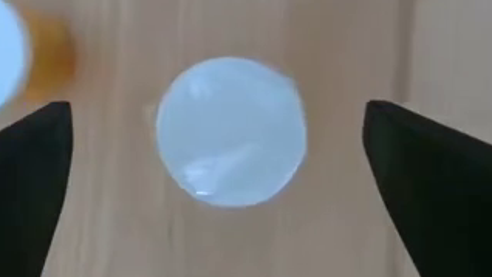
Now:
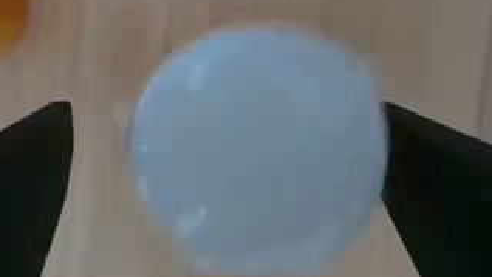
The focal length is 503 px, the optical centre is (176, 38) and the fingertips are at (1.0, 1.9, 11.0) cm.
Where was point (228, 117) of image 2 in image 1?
[215, 113]
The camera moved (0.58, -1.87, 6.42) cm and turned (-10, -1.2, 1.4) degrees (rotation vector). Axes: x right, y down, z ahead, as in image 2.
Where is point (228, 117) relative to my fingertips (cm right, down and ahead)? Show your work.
Same point in image 1: (215, 113)
Lens distortion: small
Corrected for the turn = (215, 113) rotated by (10, 1.2, -1.4) degrees = (226, 24)
Parallax in y = 24 - 117 = -93 px
Pixels from centre = 24 - 38 = -14 px
Depth = (focal length × move down - pixels from centre × move ahead) / parallax = (503 × (-1.87) - (-14) × 6.42) / (-93) = (-940.61 - (-89.88)) / (-93) = -850.73 / (-93) = 9.1 cm
Right of the camera = (x - centre x) × depth / focal length = (228 - 176) × 9.1 / 503 = 0.9 cm
Down from the camera = (y - centre y) × depth / focal length = (117 - 38) × 9.1 / 503 = 1.4 cm
Offset = (right, down, depth) - fingertips = (0.9, 1.4, 9.1) - (1.0, 1.9, 11.0) = (-0.1, -0.5, -1.9) cm
Between the fingers? maybe
